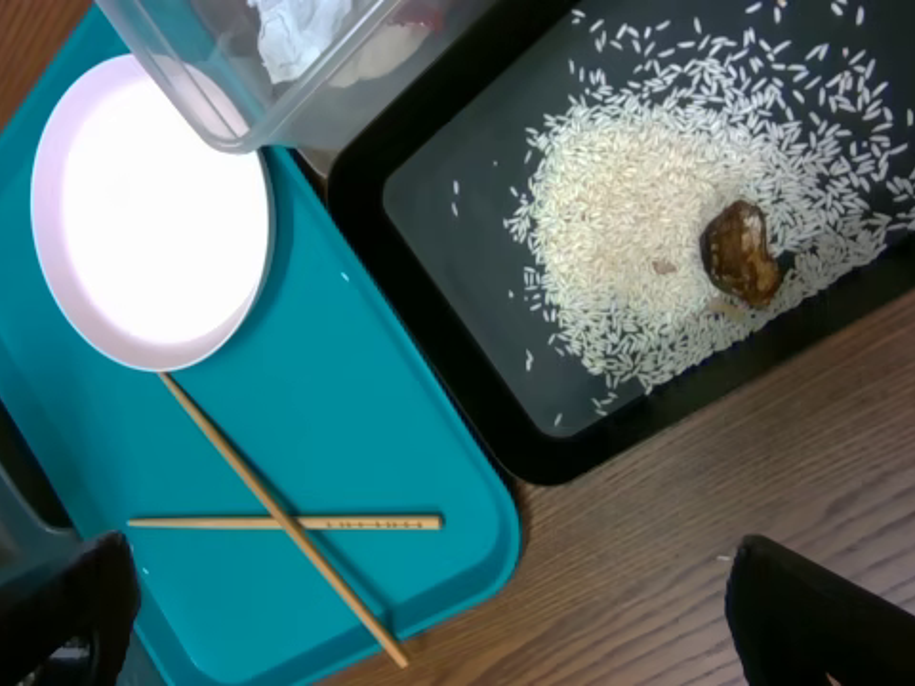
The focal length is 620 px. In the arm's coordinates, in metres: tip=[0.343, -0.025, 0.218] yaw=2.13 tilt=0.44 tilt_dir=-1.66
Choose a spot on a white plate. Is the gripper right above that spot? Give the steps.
White plate: pixel (153, 227)
Where the gripper would land: (592, 342)
Offset right in the image ~ -0.272 m
Offset up in the image ~ 0.054 m
Image right, in the arm's axes = (cos(yaw), sin(yaw)) = (cos(2.13), sin(2.13)) = (-0.531, 0.848)
Image up, in the arm's axes = (-sin(yaw), cos(yaw)) = (-0.848, -0.531)
Move = offset right * image right + offset up * image up = -0.272 * (-0.531, 0.848) + 0.054 * (-0.848, -0.531) = (0.099, -0.259) m
Target = tip + move = (0.343, -0.025) + (0.099, -0.259) = (0.442, -0.284) m
Length of the move = sqrt(0.099**2 + (-0.259)**2) = 0.277 m
Lined up (within 0.02 m)? 0.277 >= 0.02, so no
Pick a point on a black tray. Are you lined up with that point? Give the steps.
Black tray: pixel (546, 458)
Where the gripper would land: (592, 342)
Offset right in the image ~ -0.019 m
Offset up in the image ~ -0.059 m
Image right, in the arm's axes = (cos(yaw), sin(yaw)) = (cos(2.13), sin(2.13)) = (-0.531, 0.848)
Image up, in the arm's axes = (-sin(yaw), cos(yaw)) = (-0.848, -0.531)
Move = offset right * image right + offset up * image up = -0.019 * (-0.531, 0.848) + (-0.059) * (-0.848, -0.531) = (0.060, 0.015) m
Target = tip + move = (0.343, -0.025) + (0.060, 0.015) = (0.403, -0.010) m
Length of the move = sqrt(0.060**2 + 0.015**2) = 0.062 m
Lined up (within 0.02 m)? 0.062 >= 0.02, so no
